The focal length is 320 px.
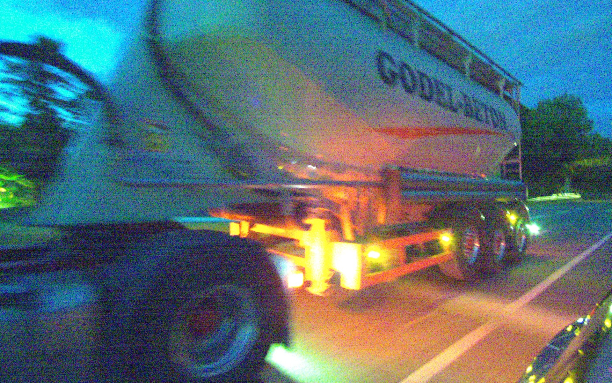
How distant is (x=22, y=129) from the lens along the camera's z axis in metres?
2.50

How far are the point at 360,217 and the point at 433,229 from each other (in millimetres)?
1523

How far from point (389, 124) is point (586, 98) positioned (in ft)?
190

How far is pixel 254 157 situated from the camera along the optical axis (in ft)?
10.3

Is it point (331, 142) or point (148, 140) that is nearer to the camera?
point (148, 140)

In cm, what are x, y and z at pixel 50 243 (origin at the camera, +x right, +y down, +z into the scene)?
(-246, 53, 310)

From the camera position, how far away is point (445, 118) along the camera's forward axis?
426 cm

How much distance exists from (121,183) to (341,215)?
89.1 inches

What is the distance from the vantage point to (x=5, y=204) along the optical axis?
2357 mm

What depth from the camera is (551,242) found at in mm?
8872

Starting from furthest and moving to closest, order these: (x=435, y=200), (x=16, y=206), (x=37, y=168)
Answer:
(x=435, y=200) > (x=37, y=168) > (x=16, y=206)

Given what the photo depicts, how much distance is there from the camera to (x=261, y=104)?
297 centimetres

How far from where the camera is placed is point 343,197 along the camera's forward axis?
3.75 metres

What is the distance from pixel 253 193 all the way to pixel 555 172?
59852mm

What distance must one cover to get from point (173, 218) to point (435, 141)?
3408 millimetres

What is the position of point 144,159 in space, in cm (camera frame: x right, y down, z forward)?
(-132, -23, 266)

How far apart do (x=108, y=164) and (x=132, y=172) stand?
23 centimetres

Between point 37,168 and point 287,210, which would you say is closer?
point 37,168

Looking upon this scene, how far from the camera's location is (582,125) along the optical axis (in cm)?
4430

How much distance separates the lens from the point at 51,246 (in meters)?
2.78

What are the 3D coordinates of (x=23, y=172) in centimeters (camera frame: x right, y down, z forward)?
(-209, -11, 237)

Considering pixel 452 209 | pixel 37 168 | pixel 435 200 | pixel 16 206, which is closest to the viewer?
pixel 16 206
